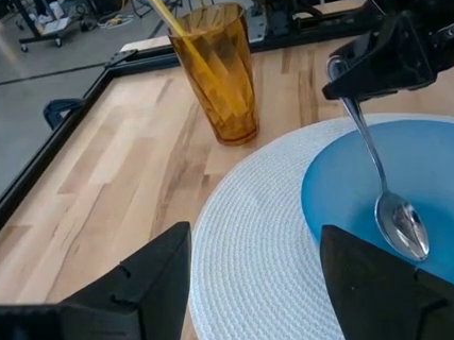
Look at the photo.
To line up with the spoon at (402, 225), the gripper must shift right.
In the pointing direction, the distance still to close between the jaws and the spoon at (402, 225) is 172 mm.
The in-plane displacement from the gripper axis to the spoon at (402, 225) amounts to 142 mm to the right and 83 mm down.
